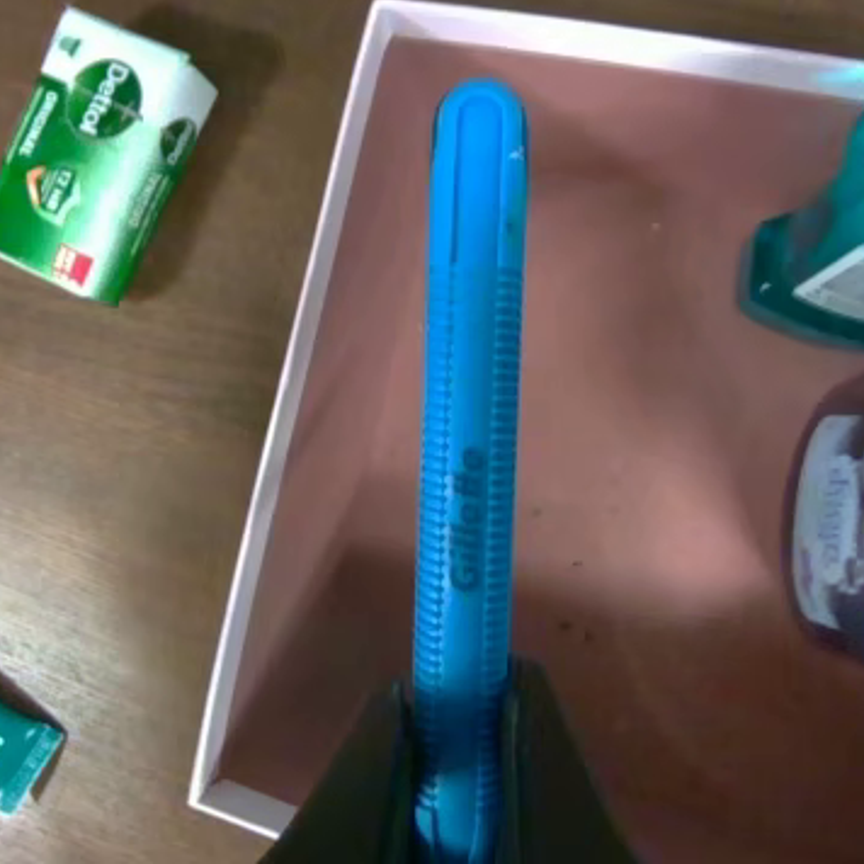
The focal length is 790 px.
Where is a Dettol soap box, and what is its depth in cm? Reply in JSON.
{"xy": [108, 132], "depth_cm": 26.0}
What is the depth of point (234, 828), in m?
0.273
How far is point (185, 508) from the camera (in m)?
0.281
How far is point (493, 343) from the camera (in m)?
0.082
